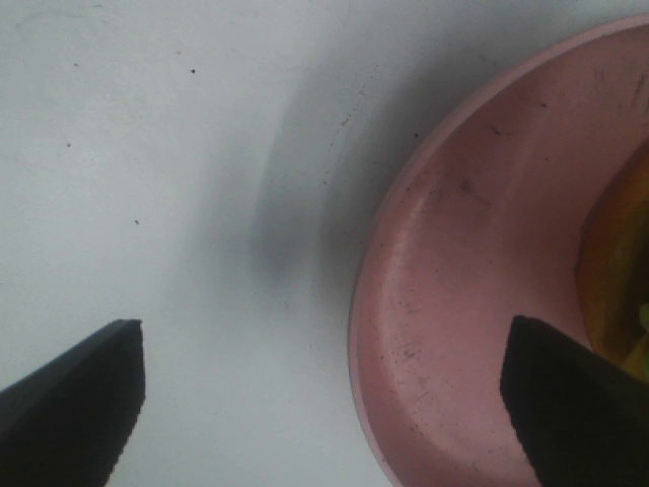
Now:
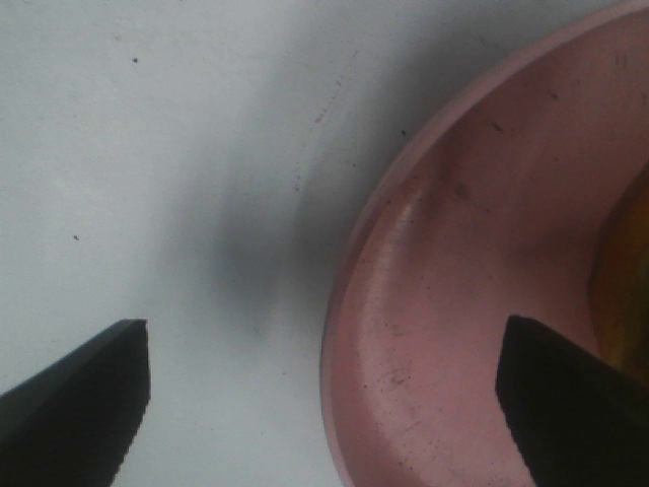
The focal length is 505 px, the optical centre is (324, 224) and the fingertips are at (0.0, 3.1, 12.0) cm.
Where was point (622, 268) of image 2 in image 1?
[603, 253]
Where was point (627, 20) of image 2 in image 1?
[603, 41]
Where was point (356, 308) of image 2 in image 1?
[375, 287]
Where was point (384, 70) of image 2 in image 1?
[401, 81]
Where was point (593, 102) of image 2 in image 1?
[577, 111]
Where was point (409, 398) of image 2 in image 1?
[419, 369]
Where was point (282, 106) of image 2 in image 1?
[314, 111]
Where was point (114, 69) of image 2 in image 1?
[174, 78]
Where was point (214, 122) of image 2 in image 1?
[256, 124]
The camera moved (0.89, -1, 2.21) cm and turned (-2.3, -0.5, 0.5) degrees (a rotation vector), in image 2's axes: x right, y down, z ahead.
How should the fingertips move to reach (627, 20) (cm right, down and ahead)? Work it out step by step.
Same point in image 1: (603, 41)
Lens distortion: small
Corrected for the turn = (603, 41) rotated by (2.3, 0.5, -0.5) degrees = (612, 14)
Parallax in x = 612 - 627 = -15 px
Pixels from centre = 612 - 324 = 288 px
Depth = (focal length * move right - pixels from centre * move ahead) / parallax = (505 * 0.89 - 288 * 2.21) / (-15) = (449.45 - 636.48) / (-15) = -187.03 / (-15) = 12.5 cm
Right of the camera = (x - centre x) * depth / focal length = (627 - 324) * 12.5 / 505 = 7.5 cm
Down from the camera = (y - centre y) * depth / focal length = (20 - 224) * 12.5 / 505 = -5.0 cm
From the fingertips = (right, down, depth) - fingertips = (7.5, -5.0, 12.5) - (0.0, 3.1, 12.0) = (7.5, -8.1, 0.5) cm
Is that point where the fingertips would close? no
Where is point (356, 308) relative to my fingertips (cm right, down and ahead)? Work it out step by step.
Same point in image 1: (375, 287)
Lens distortion: small
Corrected for the turn = (375, 287) rotated by (2.3, 0.5, -0.5) degrees = (380, 266)
Parallax in y = 266 - 308 = -42 px
Pixels from centre = 266 - 224 = 42 px
Depth = (focal length * move down - pixels from centre * move ahead) / parallax = (505 * (-1) - 42 * 2.21) / (-42) = (-505 - 92.82) / (-42) = -597.82 / (-42) = 14.2 cm
Right of the camera = (x - centre x) * depth / focal length = (356 - 324) * 14.2 / 505 = 0.9 cm
Down from the camera = (y - centre y) * depth / focal length = (308 - 224) * 14.2 / 505 = 2.4 cm
From the fingertips = (right, down, depth) - fingertips = (0.9, 2.4, 14.2) - (0.0, 3.1, 12.0) = (0.9, -0.7, 2.2) cm
Is that point where the fingertips would close? no
